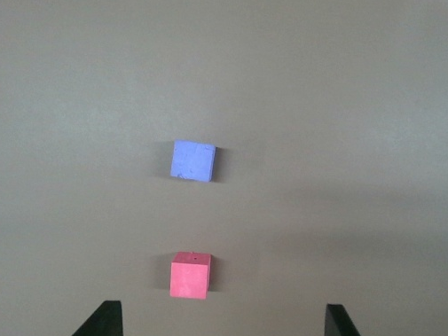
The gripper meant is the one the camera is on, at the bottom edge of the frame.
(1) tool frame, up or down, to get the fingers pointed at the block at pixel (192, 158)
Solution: Up
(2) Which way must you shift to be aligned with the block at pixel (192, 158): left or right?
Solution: Left
